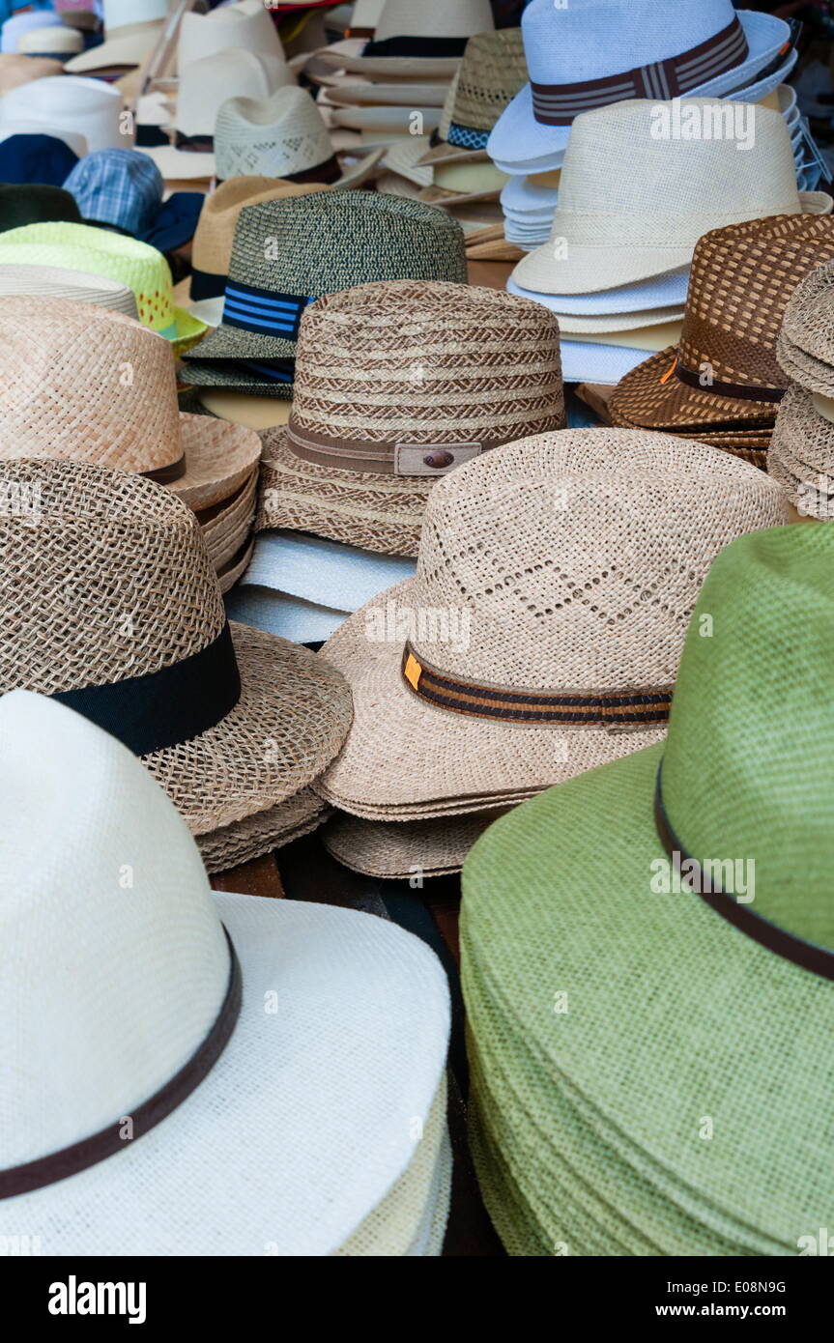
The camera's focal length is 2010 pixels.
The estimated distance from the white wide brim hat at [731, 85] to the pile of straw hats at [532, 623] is 0.71m.
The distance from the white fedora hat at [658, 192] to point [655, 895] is 0.74m.
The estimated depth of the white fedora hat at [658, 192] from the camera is 1.56m.
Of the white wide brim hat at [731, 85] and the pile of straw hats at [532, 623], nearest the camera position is the pile of straw hats.
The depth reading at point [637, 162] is 1.56m.
